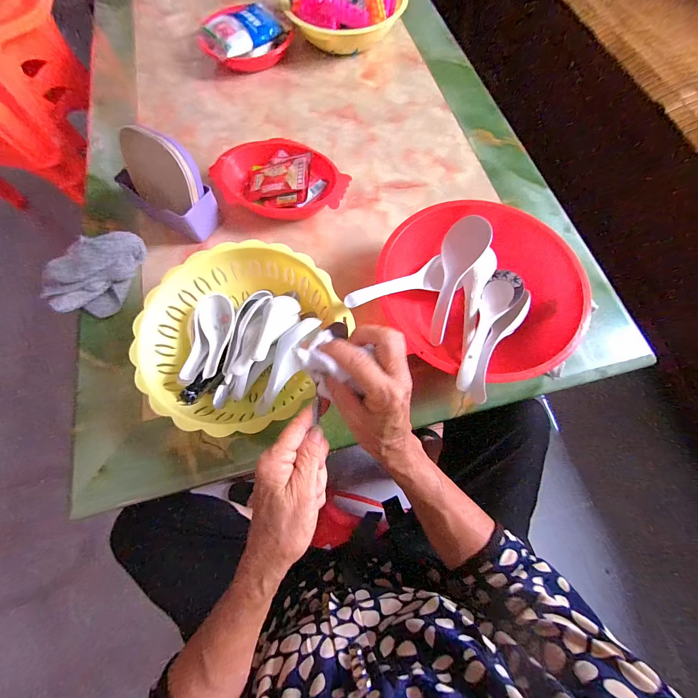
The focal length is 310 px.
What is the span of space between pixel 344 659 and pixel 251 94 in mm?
880

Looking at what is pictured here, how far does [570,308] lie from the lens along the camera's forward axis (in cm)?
37.4

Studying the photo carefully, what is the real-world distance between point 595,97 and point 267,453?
1.15 meters

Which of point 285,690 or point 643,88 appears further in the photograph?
point 643,88

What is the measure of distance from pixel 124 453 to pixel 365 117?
68.9cm

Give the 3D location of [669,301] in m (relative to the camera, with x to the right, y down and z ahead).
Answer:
(0.808, -0.120, 0.775)

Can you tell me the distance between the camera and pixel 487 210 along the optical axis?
0.42 metres

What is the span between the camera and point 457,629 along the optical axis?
24.0 cm

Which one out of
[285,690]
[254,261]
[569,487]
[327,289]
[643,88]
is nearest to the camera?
[285,690]

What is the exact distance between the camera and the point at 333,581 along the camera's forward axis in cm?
36.2

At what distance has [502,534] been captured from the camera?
0.996ft

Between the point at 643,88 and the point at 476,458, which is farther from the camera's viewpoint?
the point at 643,88

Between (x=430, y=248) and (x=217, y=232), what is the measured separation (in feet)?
1.12

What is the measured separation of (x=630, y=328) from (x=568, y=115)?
802 millimetres

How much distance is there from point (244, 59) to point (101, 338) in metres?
0.61

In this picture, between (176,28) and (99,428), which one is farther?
(176,28)

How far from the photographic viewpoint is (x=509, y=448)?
0.49 metres

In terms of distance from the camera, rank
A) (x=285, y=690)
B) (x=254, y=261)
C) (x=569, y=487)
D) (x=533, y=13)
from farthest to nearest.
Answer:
(x=533, y=13) > (x=569, y=487) > (x=254, y=261) > (x=285, y=690)

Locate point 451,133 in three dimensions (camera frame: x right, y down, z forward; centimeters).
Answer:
(19.0, -39.9, 56.8)

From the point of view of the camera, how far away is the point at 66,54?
0.87 m

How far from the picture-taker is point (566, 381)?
16.16 inches

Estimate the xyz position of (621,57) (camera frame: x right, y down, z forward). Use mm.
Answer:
(664, -709, 747)

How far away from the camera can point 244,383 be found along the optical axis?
14.76 inches
